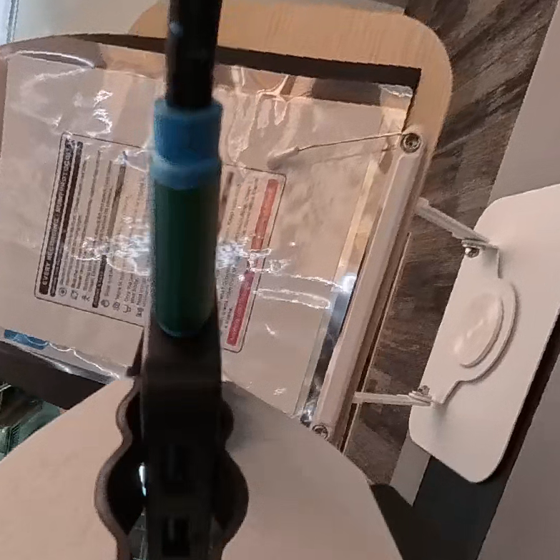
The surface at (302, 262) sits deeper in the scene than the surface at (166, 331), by thirteen inches.
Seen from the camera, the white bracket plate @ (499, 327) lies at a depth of nineteen inches.
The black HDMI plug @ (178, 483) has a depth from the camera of four inches.
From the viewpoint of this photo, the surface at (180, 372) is four inches away.
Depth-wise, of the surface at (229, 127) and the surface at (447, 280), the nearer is the surface at (229, 127).
